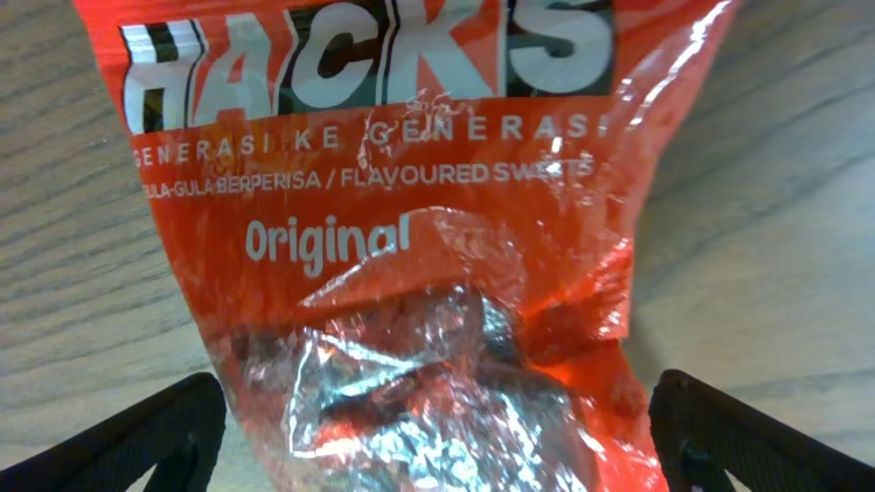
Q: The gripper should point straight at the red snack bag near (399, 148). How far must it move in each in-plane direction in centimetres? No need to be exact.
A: Left: 1 cm; up: 5 cm.
